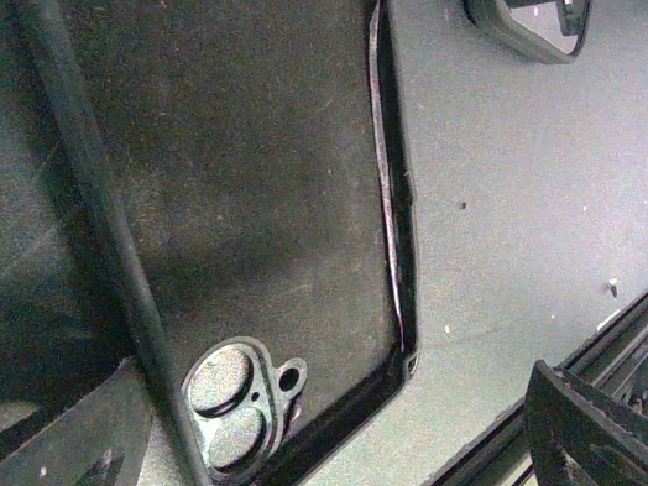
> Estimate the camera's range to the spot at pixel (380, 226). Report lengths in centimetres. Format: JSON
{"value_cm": 14.1}
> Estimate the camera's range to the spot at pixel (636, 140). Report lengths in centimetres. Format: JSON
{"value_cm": 29.3}
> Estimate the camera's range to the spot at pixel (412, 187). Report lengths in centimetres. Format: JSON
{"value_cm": 13.7}
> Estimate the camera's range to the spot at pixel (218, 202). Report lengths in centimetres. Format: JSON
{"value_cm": 10.2}
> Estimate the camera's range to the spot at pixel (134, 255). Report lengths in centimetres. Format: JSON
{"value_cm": 9.2}
